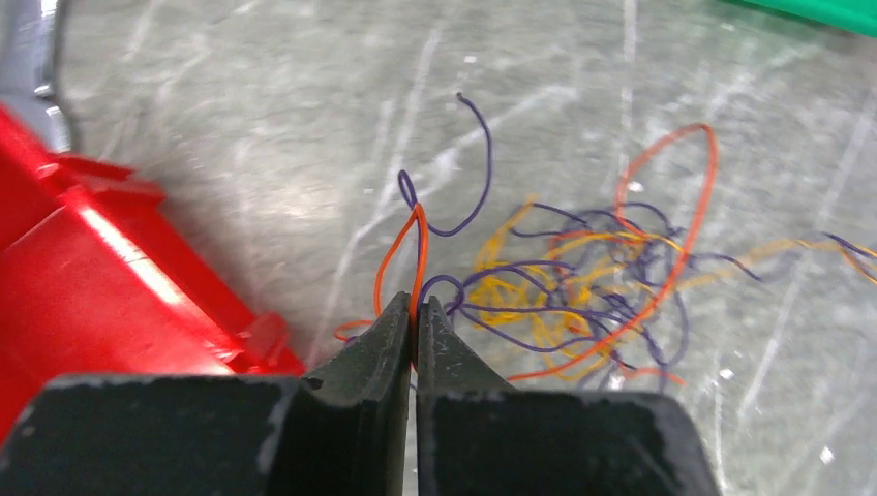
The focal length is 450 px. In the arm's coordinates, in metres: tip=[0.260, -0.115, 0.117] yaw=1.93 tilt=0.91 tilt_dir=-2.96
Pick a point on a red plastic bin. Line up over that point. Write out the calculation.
Red plastic bin: at (117, 305)
Spot straight below the gripper: (387, 281)
Offset right in the picture: about -0.138 m
Offset up in the picture: about -0.011 m
Picture right, in the arm's axes = (cos(yaw), sin(yaw)) = (cos(1.93), sin(1.93)) = (-0.352, 0.936)
Picture up, in the arm's axes = (-sin(yaw), cos(yaw)) = (-0.936, -0.352)
Move = offset right * picture right + offset up * picture up = -0.138 * (-0.352, 0.936) + (-0.011) * (-0.936, -0.352) = (0.059, -0.125) m
Goal = tip + move = (0.260, -0.115) + (0.059, -0.125) = (0.319, -0.240) m
Distance to move = sqrt(0.059^2 + (-0.125)^2) = 0.138 m
Lined up to begin with (within 0.02 m)? 0.138 >= 0.02, so no
